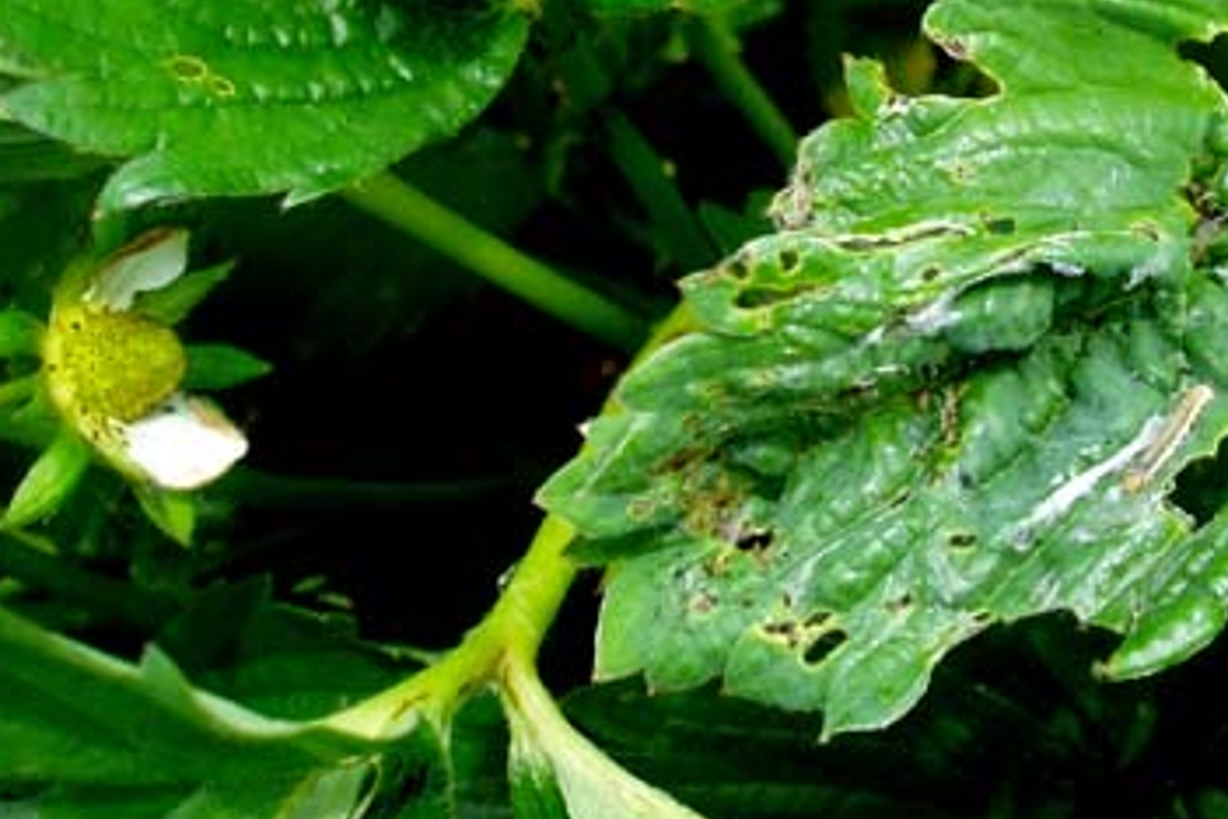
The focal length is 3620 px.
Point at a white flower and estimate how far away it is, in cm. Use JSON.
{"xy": [134, 369], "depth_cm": 25.0}
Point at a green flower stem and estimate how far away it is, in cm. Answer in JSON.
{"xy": [495, 260], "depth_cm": 28.0}
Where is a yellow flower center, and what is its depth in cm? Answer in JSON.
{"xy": [110, 365], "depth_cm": 24.9}
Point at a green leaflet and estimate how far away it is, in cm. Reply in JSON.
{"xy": [1124, 421], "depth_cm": 24.8}
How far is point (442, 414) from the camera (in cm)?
32.7
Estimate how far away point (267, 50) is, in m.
0.255
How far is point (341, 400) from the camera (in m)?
0.324
